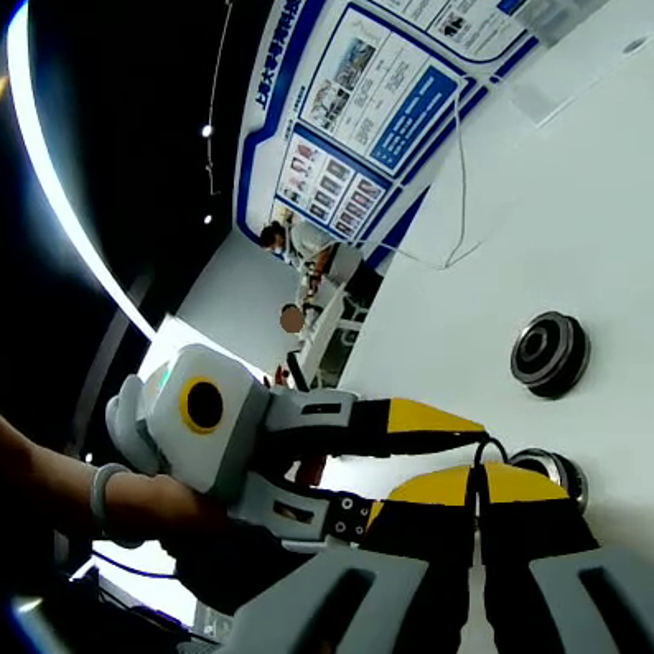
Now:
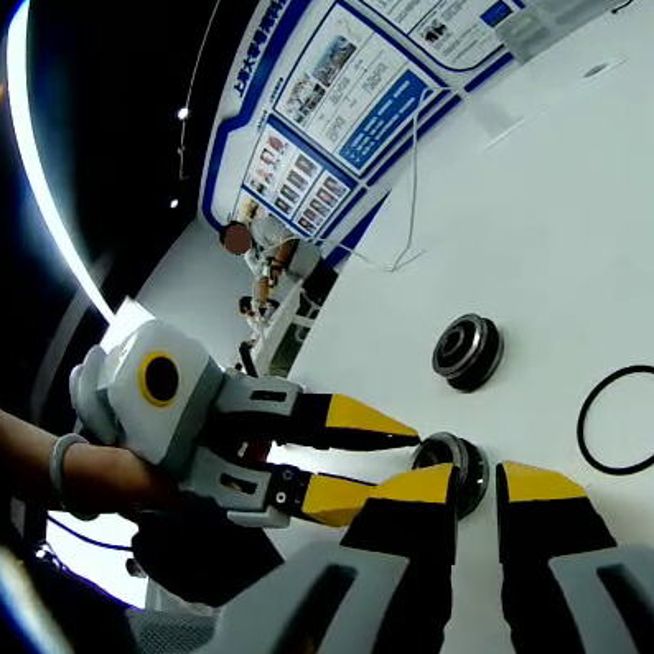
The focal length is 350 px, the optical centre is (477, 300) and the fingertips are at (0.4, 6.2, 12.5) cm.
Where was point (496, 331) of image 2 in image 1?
[581, 330]
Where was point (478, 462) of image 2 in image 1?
[576, 477]
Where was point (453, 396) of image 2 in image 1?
[538, 404]
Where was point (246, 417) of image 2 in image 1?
[298, 433]
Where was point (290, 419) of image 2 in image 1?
[347, 429]
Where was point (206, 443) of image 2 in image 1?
[257, 468]
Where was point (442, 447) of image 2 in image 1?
[537, 465]
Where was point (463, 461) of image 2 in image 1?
[562, 478]
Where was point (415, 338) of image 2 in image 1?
[484, 339]
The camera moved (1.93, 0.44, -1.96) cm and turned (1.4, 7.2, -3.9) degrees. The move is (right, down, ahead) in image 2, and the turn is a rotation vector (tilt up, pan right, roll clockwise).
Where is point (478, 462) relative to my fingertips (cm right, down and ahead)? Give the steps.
Same point in image 1: (576, 477)
Lens distortion: too large to triangulate
Depth ≈ 14.9 cm
Right of the camera ≈ 0.0 cm
Down from the camera ≈ 7.4 cm
From the fingertips = (right, down, depth) − fingertips = (0.0, 7.4, 14.9) − (0.4, 6.2, 12.5) = (-0.4, 1.2, 2.4) cm
Between the fingers? no
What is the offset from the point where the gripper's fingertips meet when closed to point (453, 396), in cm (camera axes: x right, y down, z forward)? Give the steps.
Same point in image 1: (538, 404)
Lens distortion: too large to triangulate
Depth ≈ 20.5 cm
Right of the camera ≈ -1.4 cm
Down from the camera ≈ 5.8 cm
From the fingertips = (right, down, depth) − fingertips = (-1.4, 5.8, 20.5) − (0.4, 6.2, 12.5) = (-1.8, -0.4, 8.0) cm
Between the fingers? no
